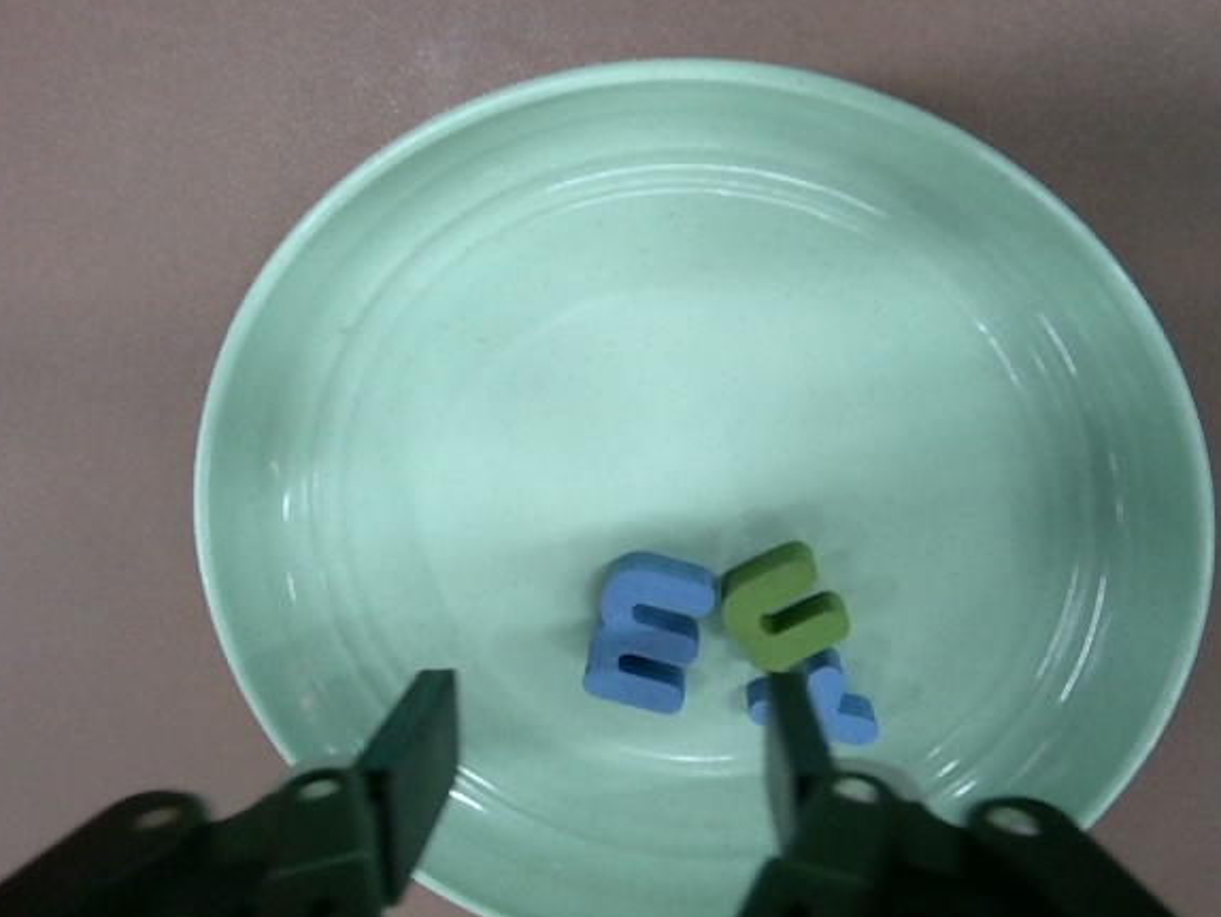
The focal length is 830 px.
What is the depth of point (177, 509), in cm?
20.1
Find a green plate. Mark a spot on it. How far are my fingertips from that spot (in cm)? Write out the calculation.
Where the fingertips would meet: at (608, 739), depth ≈ 16.4 cm
Green plate: at (698, 311), depth ≈ 16.8 cm
Ahead = object depth − fingertip depth = 16.8 − 16.4 = 0.4 cm
Right of the fingertips ≈ 1.8 cm
Down from the fingertips ≈ -8.6 cm
Straight-line distance = √(ahead² + right² + down²) = √(0.4² + 1.8² + (-8.6)²) = 8.8 cm
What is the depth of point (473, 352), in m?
0.175
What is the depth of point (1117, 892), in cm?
9.2
